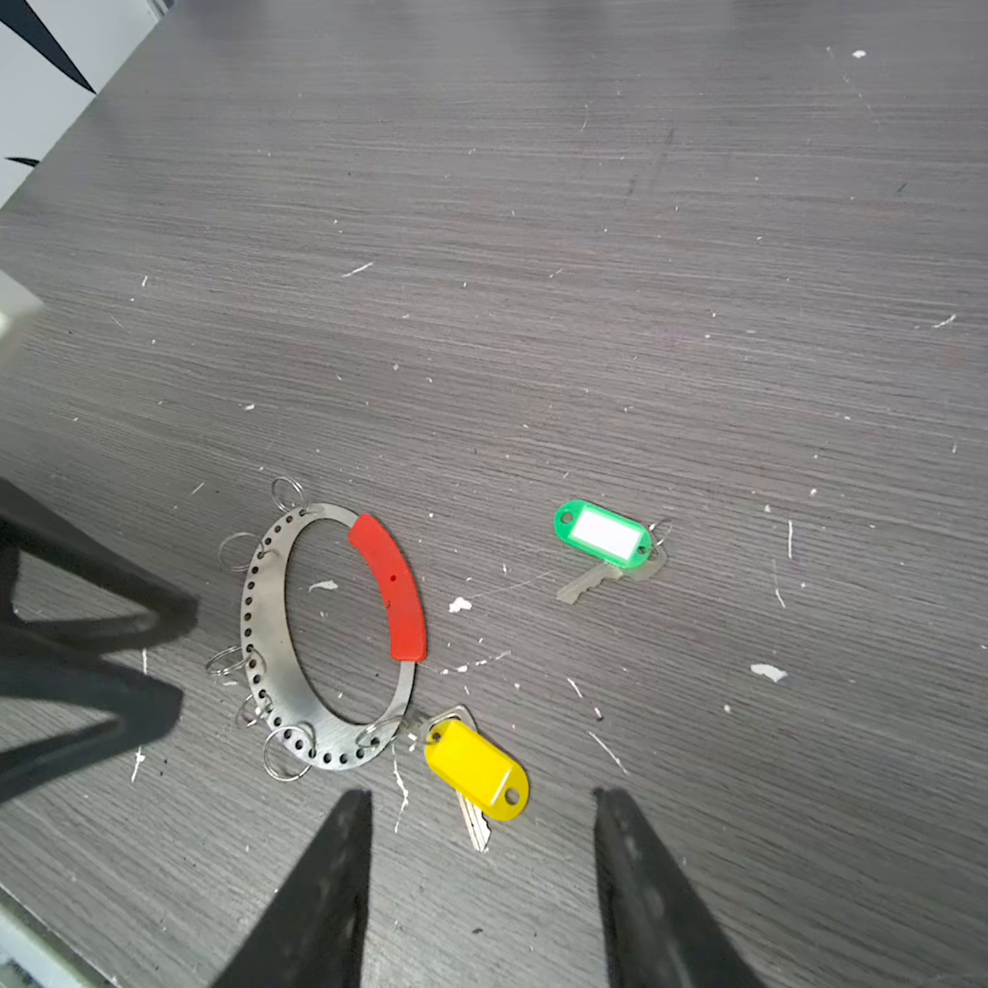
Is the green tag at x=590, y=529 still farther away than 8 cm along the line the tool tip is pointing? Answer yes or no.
yes
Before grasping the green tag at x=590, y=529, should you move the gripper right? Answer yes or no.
yes
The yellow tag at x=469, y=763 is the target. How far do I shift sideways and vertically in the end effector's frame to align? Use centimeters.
left by 0.5 cm, then down by 11.2 cm
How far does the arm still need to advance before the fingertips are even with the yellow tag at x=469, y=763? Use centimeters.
10.1 cm
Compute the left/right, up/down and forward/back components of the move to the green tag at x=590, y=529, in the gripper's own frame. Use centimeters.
right by 5.3 cm, then down by 4.4 cm, then forward by 16.9 cm
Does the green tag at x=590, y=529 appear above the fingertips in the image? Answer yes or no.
yes
